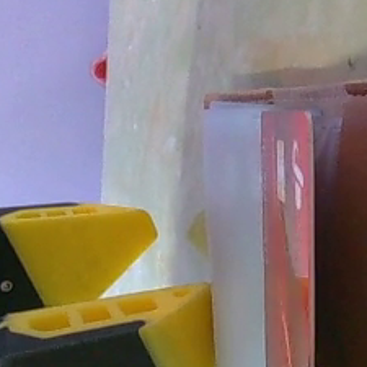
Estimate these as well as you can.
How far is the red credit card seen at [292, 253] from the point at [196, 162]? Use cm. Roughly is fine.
15 cm
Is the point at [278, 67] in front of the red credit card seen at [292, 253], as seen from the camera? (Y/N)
N
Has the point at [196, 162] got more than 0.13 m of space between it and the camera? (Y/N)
Y
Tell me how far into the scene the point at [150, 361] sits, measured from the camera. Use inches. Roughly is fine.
7 in
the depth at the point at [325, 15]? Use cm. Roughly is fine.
14 cm
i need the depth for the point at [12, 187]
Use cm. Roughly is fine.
67 cm
